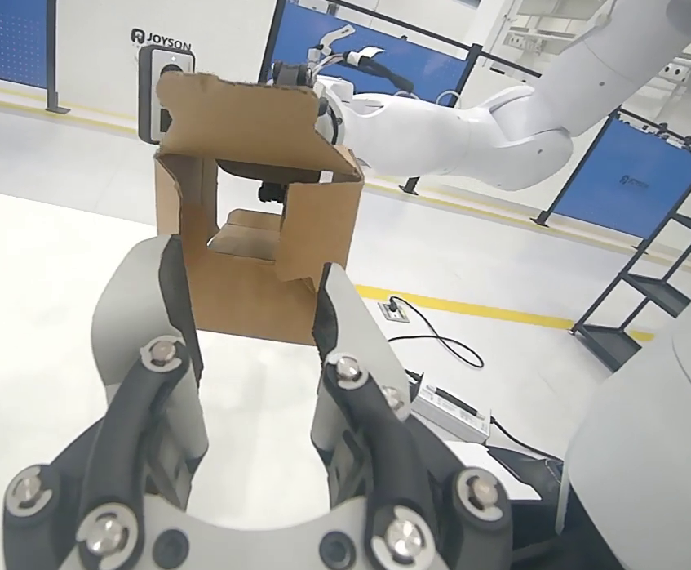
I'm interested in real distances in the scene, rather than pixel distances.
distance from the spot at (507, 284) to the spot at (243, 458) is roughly 2.46 metres
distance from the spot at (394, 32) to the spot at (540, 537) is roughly 3.47 metres
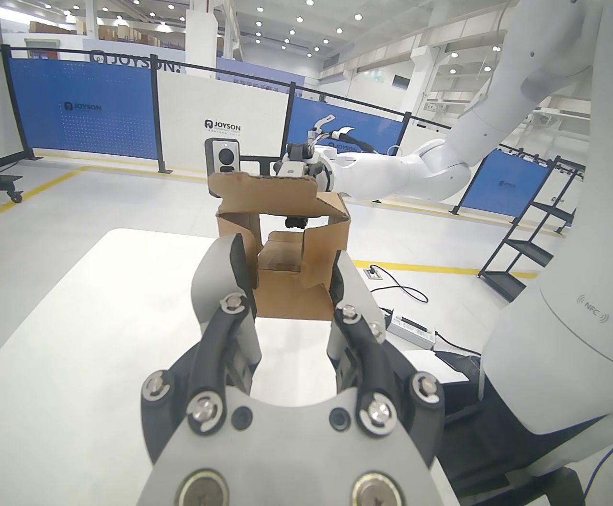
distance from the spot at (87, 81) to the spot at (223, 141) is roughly 3.18 metres
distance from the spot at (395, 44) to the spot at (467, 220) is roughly 3.80 metres
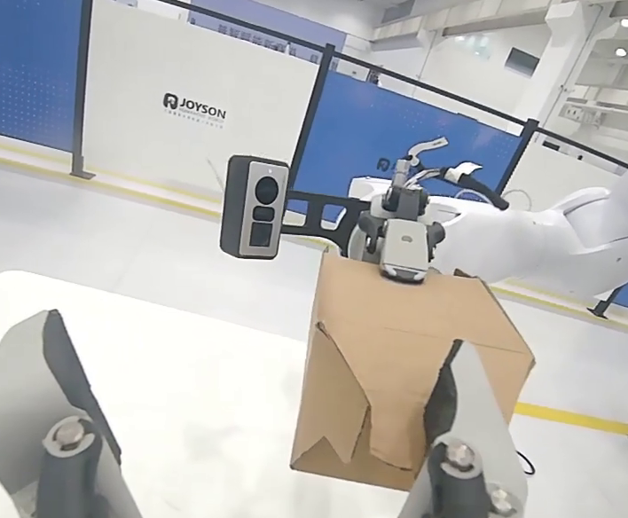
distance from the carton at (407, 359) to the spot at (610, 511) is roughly 1.90 metres
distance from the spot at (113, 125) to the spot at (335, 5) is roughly 4.38 metres
